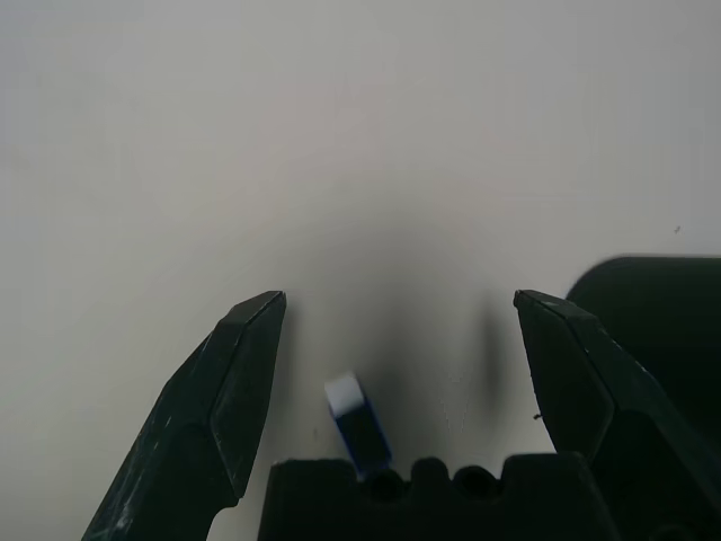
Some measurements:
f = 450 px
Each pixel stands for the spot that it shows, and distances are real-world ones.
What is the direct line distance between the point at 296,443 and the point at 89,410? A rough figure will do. approx. 68 millimeters
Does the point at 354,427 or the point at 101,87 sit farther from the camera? the point at 354,427
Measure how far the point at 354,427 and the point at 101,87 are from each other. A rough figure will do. approx. 138 millimeters
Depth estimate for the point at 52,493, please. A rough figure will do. approx. 139 millimeters
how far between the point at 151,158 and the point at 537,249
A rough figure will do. approx. 144 millimeters
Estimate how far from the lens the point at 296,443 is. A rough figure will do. approx. 158 millimeters
